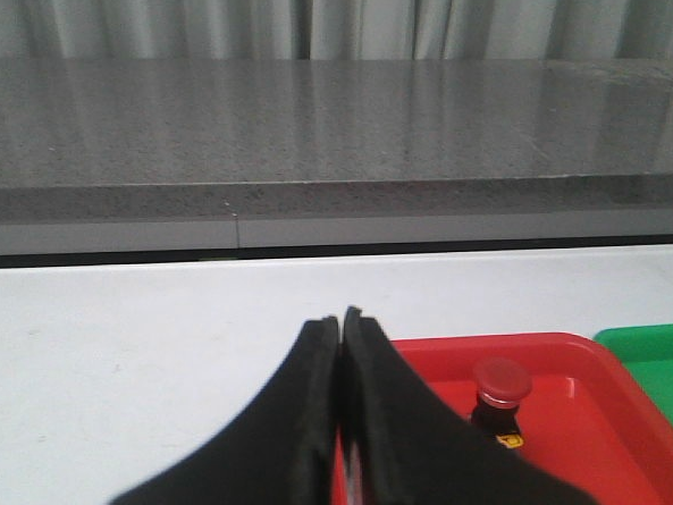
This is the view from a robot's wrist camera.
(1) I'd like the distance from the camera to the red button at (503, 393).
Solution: 36.8 cm
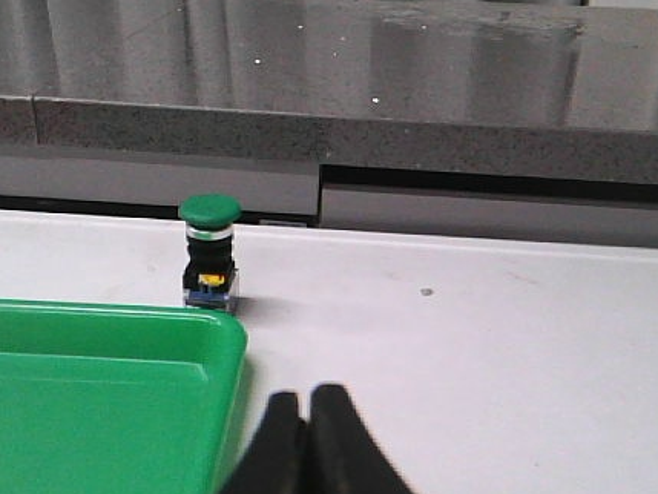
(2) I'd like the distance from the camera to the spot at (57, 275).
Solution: 53.5 cm
